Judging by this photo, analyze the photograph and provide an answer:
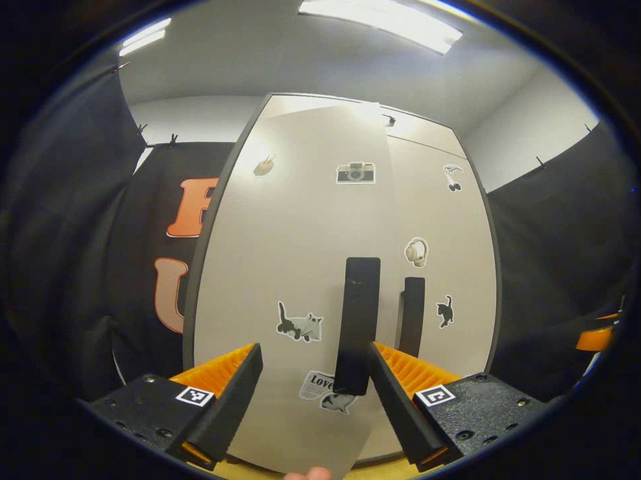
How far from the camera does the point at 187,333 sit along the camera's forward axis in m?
0.219

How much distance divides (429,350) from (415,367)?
0.675 feet

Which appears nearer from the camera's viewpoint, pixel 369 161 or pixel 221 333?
pixel 221 333

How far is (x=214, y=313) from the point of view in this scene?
0.775 feet

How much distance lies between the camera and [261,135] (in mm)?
355

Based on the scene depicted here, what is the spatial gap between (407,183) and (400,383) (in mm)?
348

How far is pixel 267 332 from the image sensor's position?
0.238 meters

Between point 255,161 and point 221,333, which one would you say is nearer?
point 221,333

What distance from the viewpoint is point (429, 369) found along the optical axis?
0.293 ft

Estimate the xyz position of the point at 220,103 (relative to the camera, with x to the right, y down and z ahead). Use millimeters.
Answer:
(-956, -1522, 1492)

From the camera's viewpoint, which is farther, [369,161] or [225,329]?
[369,161]

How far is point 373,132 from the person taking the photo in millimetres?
387

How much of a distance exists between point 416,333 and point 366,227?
7.10 inches

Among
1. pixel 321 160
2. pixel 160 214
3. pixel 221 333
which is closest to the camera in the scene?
pixel 221 333

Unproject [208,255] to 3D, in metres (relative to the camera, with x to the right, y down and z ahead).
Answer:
(-0.152, 0.023, 0.263)

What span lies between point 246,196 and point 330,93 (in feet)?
6.623

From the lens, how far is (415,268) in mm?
287

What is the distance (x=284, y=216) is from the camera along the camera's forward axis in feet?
0.971

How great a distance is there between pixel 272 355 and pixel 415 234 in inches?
11.15

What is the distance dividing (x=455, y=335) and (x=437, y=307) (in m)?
0.070

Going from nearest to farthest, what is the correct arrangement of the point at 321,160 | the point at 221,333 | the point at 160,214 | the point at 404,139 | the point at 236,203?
1. the point at 221,333
2. the point at 236,203
3. the point at 321,160
4. the point at 404,139
5. the point at 160,214

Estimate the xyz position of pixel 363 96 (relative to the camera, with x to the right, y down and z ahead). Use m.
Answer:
(0.412, -1.537, 1.547)

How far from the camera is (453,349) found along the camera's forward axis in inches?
9.69
